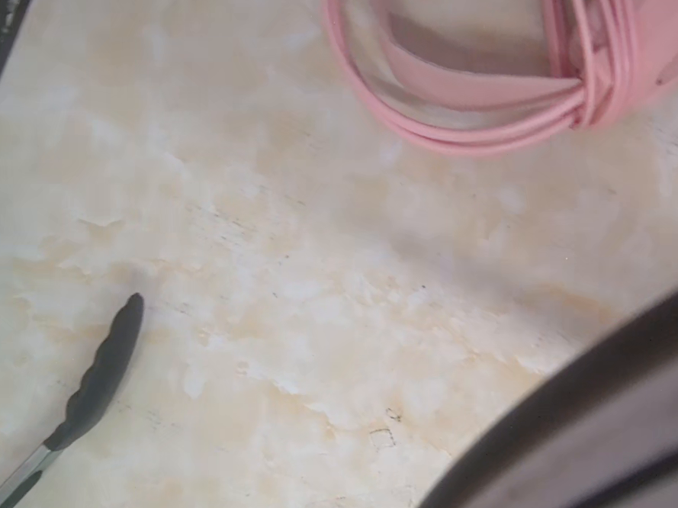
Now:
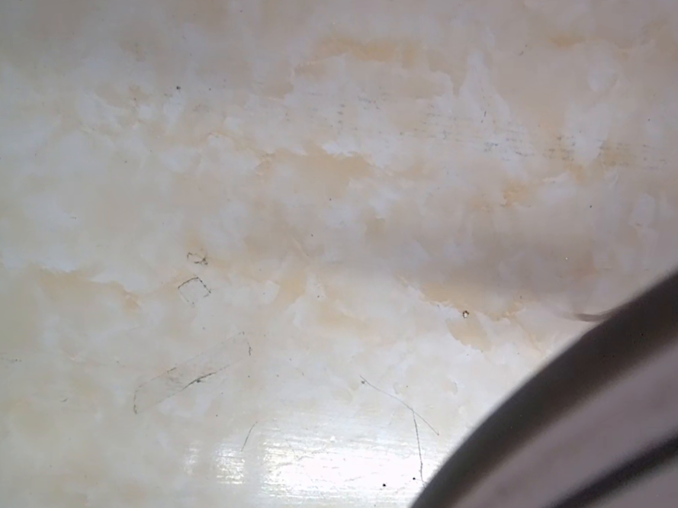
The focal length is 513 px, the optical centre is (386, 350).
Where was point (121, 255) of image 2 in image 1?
[336, 394]
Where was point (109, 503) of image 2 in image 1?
out of view
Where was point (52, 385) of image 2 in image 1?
[243, 479]
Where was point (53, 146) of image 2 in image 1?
[318, 300]
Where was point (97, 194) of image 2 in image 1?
[336, 343]
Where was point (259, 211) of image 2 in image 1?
[454, 393]
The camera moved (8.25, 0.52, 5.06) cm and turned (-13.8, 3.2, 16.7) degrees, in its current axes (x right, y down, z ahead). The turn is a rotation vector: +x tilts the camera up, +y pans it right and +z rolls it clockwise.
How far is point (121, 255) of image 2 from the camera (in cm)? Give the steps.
Same point in image 1: (336, 394)
Lens distortion: small
With the camera's turn undone = (336, 394) rotated by (13.8, -3.2, -16.7) degrees = (304, 288)
Shift in x = 304 - 121 = 183 px
Pixels from centre = 304 - 386 = -82 px
Depth = (focal length × move right - pixels from centre × move ahead) / shift = (513 × 8.25 - (-82) × 5.06) / 183 = (4232.25 - (-414.92)) / 183 = 4647.17 / 183 = 25.4 cm
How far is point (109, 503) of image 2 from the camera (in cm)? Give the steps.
Same point in image 1: out of view, so can't triangulate
Estimated depth ≈ 28.1 cm
